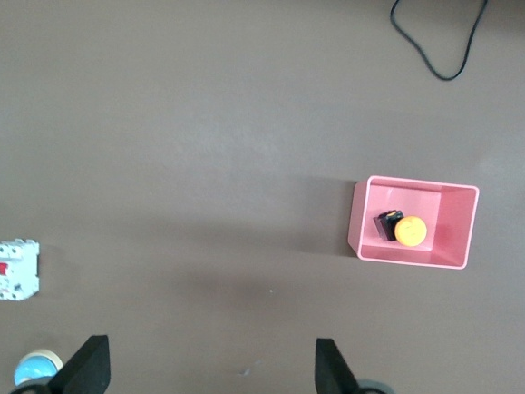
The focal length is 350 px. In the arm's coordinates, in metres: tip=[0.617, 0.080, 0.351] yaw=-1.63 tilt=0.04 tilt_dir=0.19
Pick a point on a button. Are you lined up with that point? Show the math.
Button: pixel (409, 231)
Spot straight below the gripper: (231, 241)
Offset right in the picture ≈ 0.224 m
Offset up in the picture ≈ 0.020 m
Picture right, in the arm's axes = (cos(yaw), sin(yaw)) = (cos(-1.63), sin(-1.63)) = (-0.059, -0.998)
Picture up, in the arm's axes = (-sin(yaw), cos(yaw)) = (0.998, -0.059)
Move = offset right * picture right + offset up * picture up = 0.224 * (-0.059, -0.998) + 0.020 * (0.998, -0.059) = (0.007, -0.225) m
New position = tip + move = (0.617, 0.080) + (0.007, -0.225) = (0.624, -0.145) m
Distance to move = sqrt(0.007^2 + (-0.225)^2) = 0.225 m
Lined up (within 0.02 m)? 0.225 >= 0.02, so no
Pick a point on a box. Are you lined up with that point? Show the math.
Box: pixel (453, 228)
Spot straight below the gripper: (231, 241)
Offset right in the picture ≈ 0.308 m
Offset up in the picture ≈ 0.019 m
Picture right, in the arm's axes = (cos(yaw), sin(yaw)) = (cos(-1.63), sin(-1.63)) = (-0.059, -0.998)
Picture up, in the arm's axes = (-sin(yaw), cos(yaw)) = (0.998, -0.059)
Move = offset right * picture right + offset up * picture up = 0.308 * (-0.059, -0.998) + 0.019 * (0.998, -0.059) = (0.001, -0.309) m
New position = tip + move = (0.617, 0.080) + (0.001, -0.309) = (0.618, -0.229) m
Distance to move = sqrt(0.001^2 + (-0.309)^2) = 0.309 m
Lined up (within 0.02 m)? 0.309 >= 0.02, so no
